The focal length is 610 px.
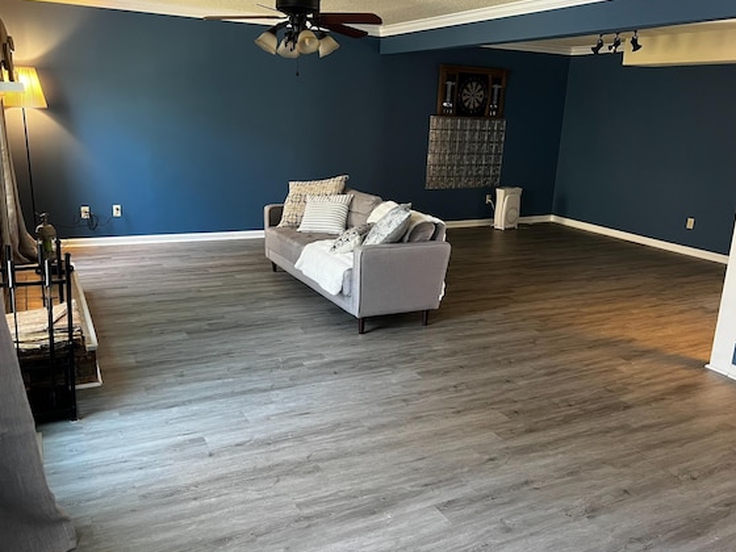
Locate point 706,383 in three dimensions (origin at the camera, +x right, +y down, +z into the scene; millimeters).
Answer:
(2024, 640, 3670)

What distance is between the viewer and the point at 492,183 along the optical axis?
841 cm

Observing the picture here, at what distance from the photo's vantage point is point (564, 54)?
8.42 metres

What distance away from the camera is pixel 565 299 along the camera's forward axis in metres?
5.24

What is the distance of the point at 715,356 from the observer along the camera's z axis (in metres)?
3.86

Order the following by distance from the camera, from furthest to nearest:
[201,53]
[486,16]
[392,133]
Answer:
[392,133] > [201,53] > [486,16]

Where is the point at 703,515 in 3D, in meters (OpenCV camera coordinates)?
(1.33, 0.95, 2.44)

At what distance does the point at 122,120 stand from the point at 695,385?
18.4 feet

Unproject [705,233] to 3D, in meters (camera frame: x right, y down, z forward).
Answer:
(3.88, -0.49, 7.03)

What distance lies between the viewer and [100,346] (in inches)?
150

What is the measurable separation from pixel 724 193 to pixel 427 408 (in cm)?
539

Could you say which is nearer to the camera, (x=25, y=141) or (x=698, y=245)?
(x=25, y=141)

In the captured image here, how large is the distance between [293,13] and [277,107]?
2911 millimetres

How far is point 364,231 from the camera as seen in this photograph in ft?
15.3

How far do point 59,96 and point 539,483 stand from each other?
5.62 meters

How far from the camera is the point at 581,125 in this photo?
8.44m

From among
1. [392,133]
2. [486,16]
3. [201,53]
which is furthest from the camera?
[392,133]

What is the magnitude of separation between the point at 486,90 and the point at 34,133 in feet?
17.7

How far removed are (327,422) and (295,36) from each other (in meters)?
2.60

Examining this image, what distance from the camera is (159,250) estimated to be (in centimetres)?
631

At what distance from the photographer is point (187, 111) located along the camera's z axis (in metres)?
6.42

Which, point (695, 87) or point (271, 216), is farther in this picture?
point (695, 87)
